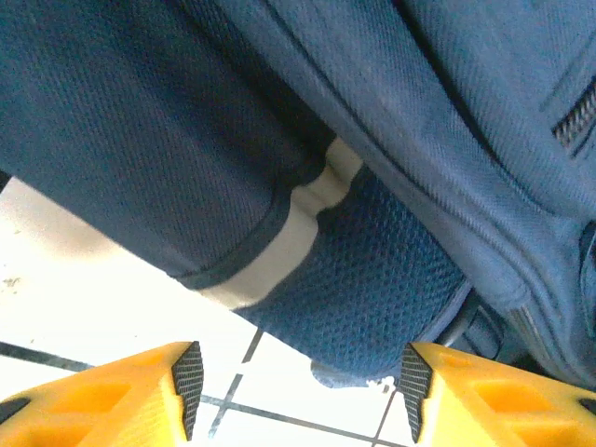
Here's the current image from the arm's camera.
nearer the camera, the point at (412, 377) or the point at (207, 400) = The point at (412, 377).
the point at (34, 379) z-depth = 4.2 in.
farther one between the point at (234, 326) and the point at (37, 358) = The point at (234, 326).
range to the point at (116, 259) = 4.6 in.
distance camera to the point at (33, 199) = 4.1 in.
direct distance the point at (207, 400)–the point at (34, 379) = 2.3 in.
